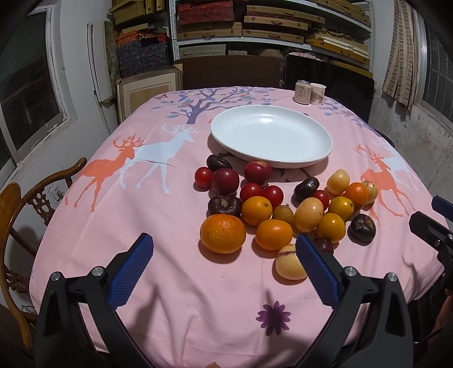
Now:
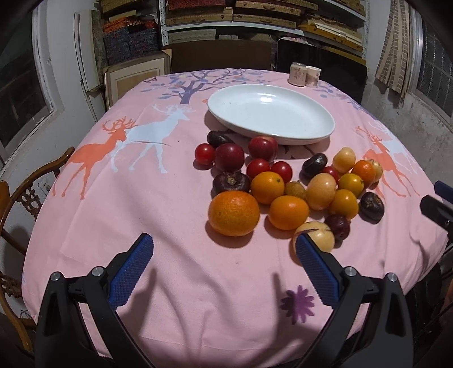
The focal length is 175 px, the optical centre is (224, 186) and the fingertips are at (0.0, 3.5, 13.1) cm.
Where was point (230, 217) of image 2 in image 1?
[216, 238]
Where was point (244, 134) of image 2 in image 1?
[242, 157]
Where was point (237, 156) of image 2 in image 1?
[232, 180]
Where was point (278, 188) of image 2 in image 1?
[266, 212]
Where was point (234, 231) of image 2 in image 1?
[220, 249]
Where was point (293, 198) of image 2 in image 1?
[279, 221]
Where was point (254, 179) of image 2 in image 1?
[245, 202]
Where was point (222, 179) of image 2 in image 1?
[216, 201]
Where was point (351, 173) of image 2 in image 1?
[342, 196]
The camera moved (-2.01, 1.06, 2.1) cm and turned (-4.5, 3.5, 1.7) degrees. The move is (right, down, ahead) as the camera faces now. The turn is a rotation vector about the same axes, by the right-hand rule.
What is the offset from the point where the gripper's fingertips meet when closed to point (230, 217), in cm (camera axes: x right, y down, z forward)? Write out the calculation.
Match in image 1: (216, 238)
Lens distortion: small
Corrected for the turn = (216, 238) rotated by (4.5, -3.5, -1.7) degrees = (207, 224)
Shift in x = 207 - 230 = -23 px
Pixels from centre = 207 - 224 = -17 px
Depth = (focal length * move right - pixels from centre * move ahead) / shift = (175 * (-2.01) - (-17) * 2.1) / (-23) = (-351.75 - (-35.7)) / (-23) = -316.05 / (-23) = 13.7 cm
Right of the camera = (x - centre x) * depth / focal length = (230 - 224) * 13.7 / 175 = 0.5 cm
Down from the camera = (y - centre y) * depth / focal length = (217 - 186) * 13.7 / 175 = 2.4 cm
From the fingertips = (right, down, depth) - fingertips = (0.5, 2.4, 13.7) - (0.0, 3.5, 13.1) = (0.5, -1.1, 0.6) cm
If I closed now, would that point be between the fingertips? maybe
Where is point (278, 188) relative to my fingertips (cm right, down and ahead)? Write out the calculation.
Match in image 1: (266, 212)
Lens distortion: small
Corrected for the turn = (266, 212) rotated by (4.5, -3.5, -1.7) degrees = (255, 197)
Shift in x = 255 - 278 = -23 px
Pixels from centre = 255 - 224 = 31 px
Depth = (focal length * move right - pixels from centre * move ahead) / shift = (175 * (-2.01) - 31 * 2.1) / (-23) = (-351.75 - 65.1) / (-23) = -416.85 / (-23) = 18.1 cm
Right of the camera ~ 5.9 cm
Down from the camera ~ 0.2 cm
From the fingertips = (right, down, depth) - fingertips = (5.9, 0.2, 18.1) - (0.0, 3.5, 13.1) = (5.9, -3.3, 5.0) cm
If I closed now, would that point be between the fingertips? no
